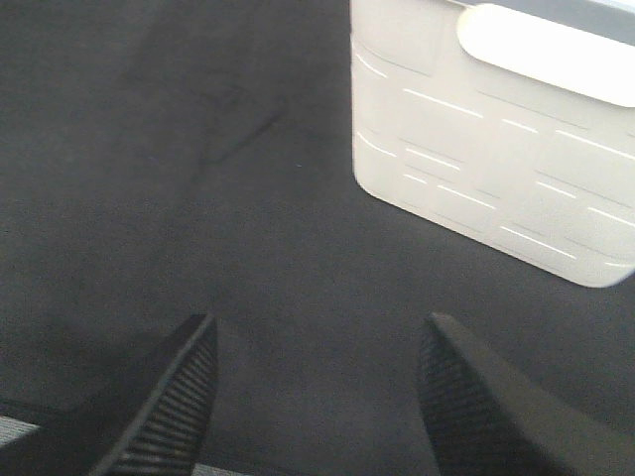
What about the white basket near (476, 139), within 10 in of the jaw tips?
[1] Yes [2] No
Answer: 1
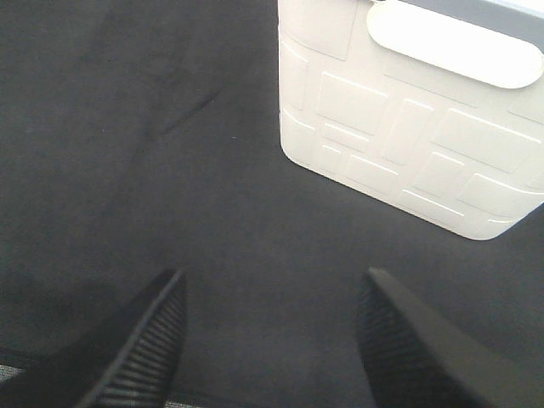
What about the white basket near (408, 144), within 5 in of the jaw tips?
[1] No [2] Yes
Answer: 1
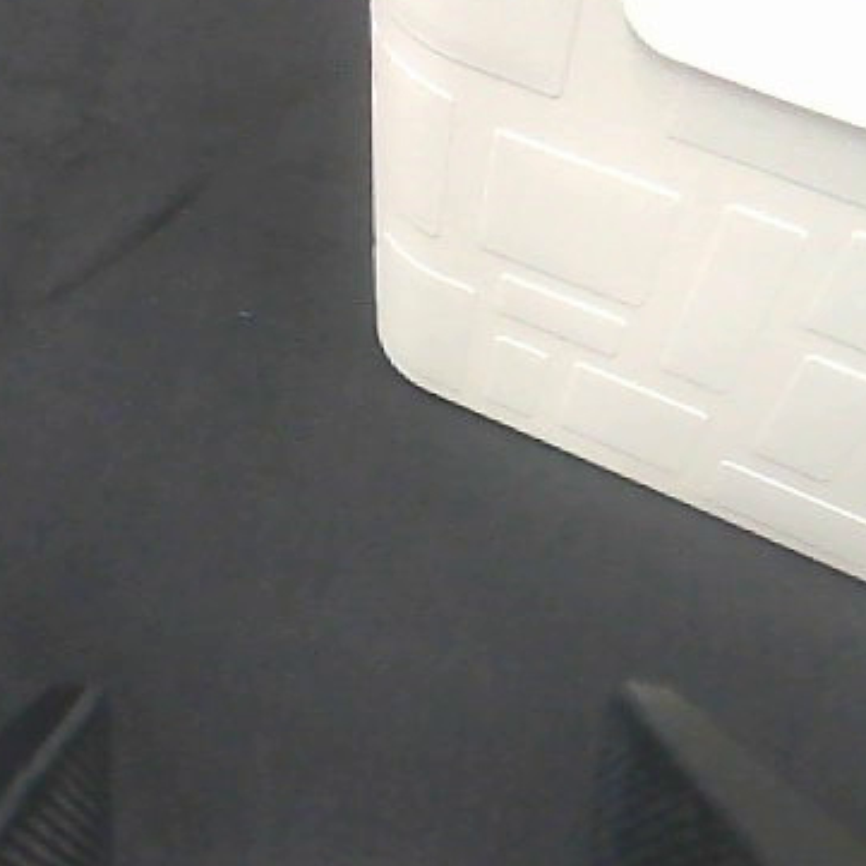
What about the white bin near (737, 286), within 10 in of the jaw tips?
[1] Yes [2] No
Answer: 1
